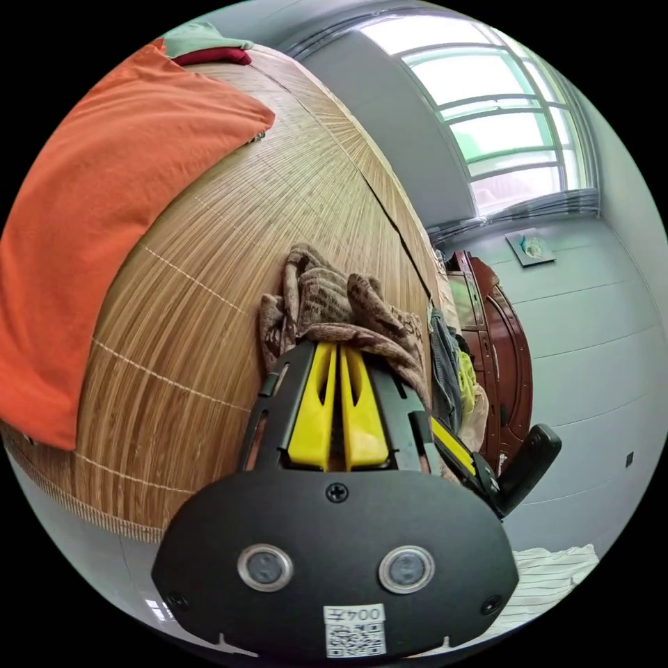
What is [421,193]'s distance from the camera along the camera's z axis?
1911 mm

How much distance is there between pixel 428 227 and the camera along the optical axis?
7.642 feet

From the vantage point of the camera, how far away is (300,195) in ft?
0.905

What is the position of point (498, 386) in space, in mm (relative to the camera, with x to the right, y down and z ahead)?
(1386, 392, 1308)

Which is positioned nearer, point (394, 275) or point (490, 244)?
point (394, 275)

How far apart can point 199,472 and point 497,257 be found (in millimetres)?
3123

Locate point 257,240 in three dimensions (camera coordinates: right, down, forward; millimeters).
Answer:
(-90, -115, 200)

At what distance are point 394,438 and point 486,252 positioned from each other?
3121 millimetres

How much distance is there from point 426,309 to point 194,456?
101.7 centimetres

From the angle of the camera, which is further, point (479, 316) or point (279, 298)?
point (479, 316)

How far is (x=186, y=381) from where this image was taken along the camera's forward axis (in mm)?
124

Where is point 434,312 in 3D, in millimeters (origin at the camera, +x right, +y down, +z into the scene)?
(496, -142, 910)

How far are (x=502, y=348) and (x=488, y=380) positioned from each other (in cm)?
39.8

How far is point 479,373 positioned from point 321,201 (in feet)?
5.801

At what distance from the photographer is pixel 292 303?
183mm

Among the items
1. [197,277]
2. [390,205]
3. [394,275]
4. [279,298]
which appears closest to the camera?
[197,277]

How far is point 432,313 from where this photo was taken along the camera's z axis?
2.999 feet

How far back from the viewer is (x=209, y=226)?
15.4cm

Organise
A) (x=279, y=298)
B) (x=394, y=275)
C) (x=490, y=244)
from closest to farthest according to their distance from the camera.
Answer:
(x=279, y=298) → (x=394, y=275) → (x=490, y=244)

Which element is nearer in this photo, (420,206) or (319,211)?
(319,211)

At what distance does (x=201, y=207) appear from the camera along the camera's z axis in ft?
0.477

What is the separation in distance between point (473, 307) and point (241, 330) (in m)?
2.172

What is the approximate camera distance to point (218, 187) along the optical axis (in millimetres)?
161
